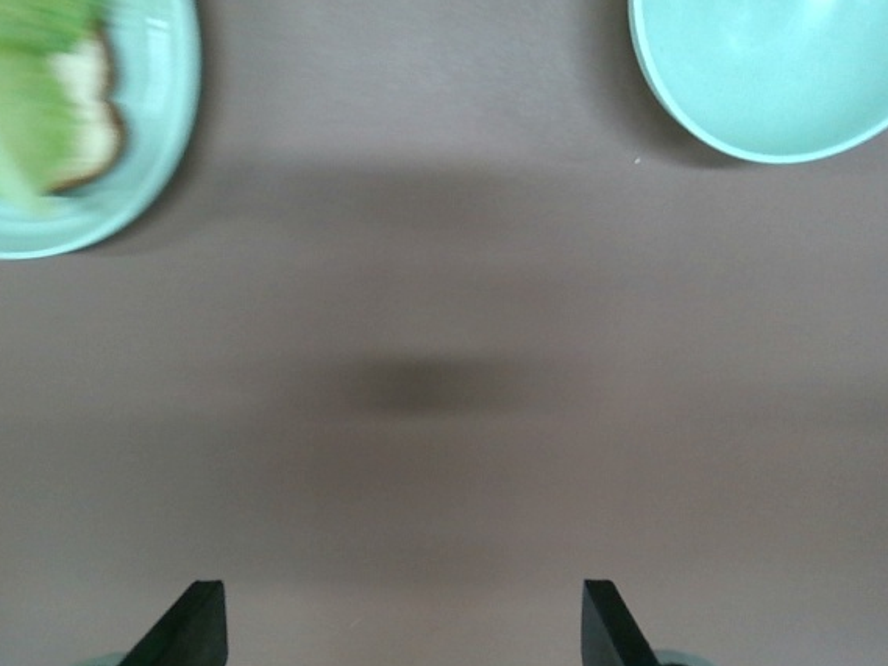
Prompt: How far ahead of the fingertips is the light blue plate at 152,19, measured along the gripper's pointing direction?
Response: approximately 11.5cm

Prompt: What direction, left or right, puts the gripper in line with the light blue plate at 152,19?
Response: left

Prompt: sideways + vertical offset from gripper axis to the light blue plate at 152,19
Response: 11.7cm left, 20.4cm up

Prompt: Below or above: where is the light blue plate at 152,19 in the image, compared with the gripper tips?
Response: above

